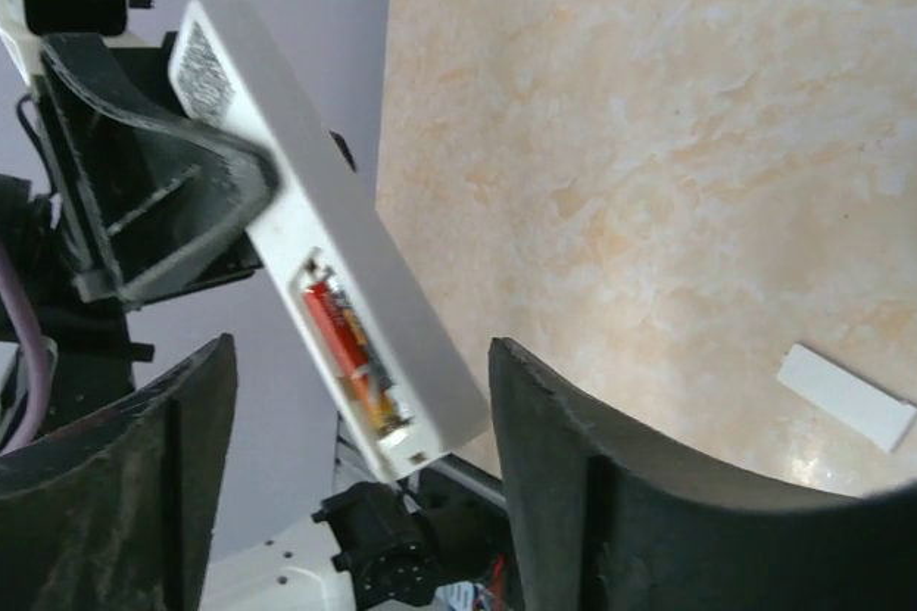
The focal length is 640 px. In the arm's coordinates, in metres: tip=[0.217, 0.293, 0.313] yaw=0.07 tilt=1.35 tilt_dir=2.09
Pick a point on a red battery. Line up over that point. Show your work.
Red battery: pixel (349, 343)
Where the gripper would land: (387, 350)
Gap right in the image ≈ -0.013 m
Gap up in the image ≈ 0.002 m
Image right, in the arm's axes = (cos(yaw), sin(yaw)) = (cos(0.07), sin(0.07)) = (0.998, 0.070)
Image up, in the arm's axes = (-sin(yaw), cos(yaw)) = (-0.070, 0.998)
Move = gap right * image right + gap up * image up = -0.013 * (0.998, 0.070) + 0.002 * (-0.070, 0.998) = (-0.013, 0.001) m
New position = tip + move = (0.217, 0.293) + (-0.013, 0.001) = (0.204, 0.294) m
Distance to move = sqrt((-0.013)^2 + 0.001^2) = 0.013 m
Lined up to begin with (within 0.02 m)? 0.013 < 0.02, so yes
